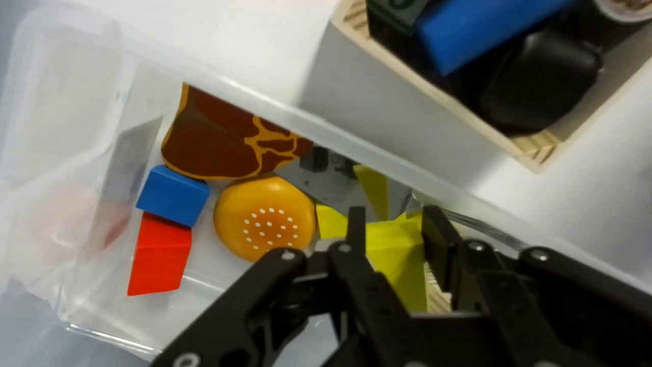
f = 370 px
<question>If the image were rotated by 180 degrees, would the blue block at (173, 197) lie to the right or left of the yellow block at (399, 254)?</question>
<answer>Right.</answer>
<question>With y measured upward from the image's bottom edge, is the y of the blue block at (173, 197) greater than the y of the yellow block at (399, 254)?</question>
<answer>Yes.</answer>
<question>Horizontally in the camera view, the space between the yellow block at (399, 254) and the blue block at (173, 197) lies on which side of the blue block at (173, 197), left or right?</question>
<answer>Right.</answer>
